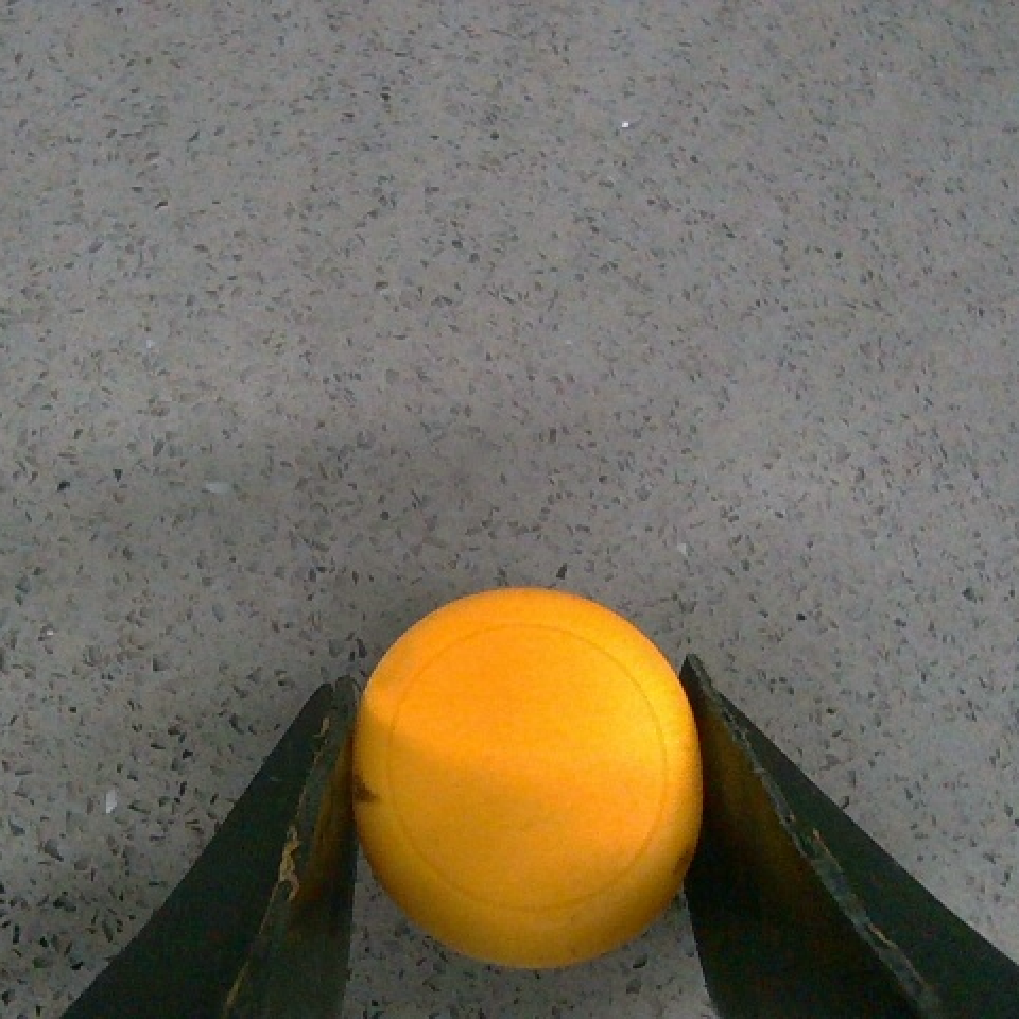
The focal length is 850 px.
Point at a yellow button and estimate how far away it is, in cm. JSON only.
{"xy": [529, 754], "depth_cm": 8.6}
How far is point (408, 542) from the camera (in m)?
0.17
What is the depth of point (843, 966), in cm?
6.3
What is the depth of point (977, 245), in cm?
23.3
